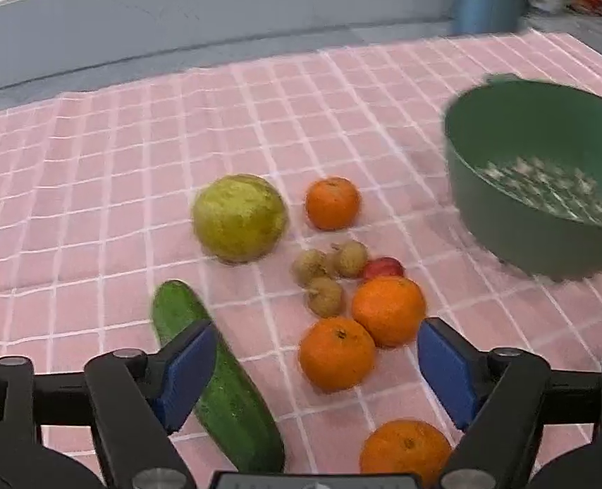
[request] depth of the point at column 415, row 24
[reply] 181.1 cm
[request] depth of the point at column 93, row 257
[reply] 39.2 cm
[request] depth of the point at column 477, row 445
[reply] 7.1 cm
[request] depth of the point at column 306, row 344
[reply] 29.6 cm
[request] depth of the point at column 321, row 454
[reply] 27.3 cm
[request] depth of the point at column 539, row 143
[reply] 43.8 cm
